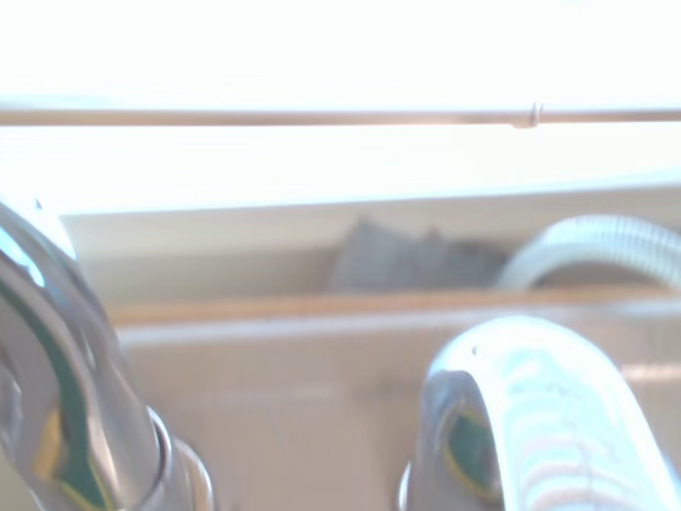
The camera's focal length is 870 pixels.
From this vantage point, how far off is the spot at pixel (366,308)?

49.4 cm

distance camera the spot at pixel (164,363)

46.4 cm

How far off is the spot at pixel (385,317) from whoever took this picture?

48.8 cm

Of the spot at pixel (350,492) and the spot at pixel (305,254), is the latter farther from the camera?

Yes

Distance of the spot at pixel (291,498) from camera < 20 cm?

No

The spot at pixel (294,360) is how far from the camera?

46.9 cm

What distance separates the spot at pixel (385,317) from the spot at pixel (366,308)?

1.3 cm

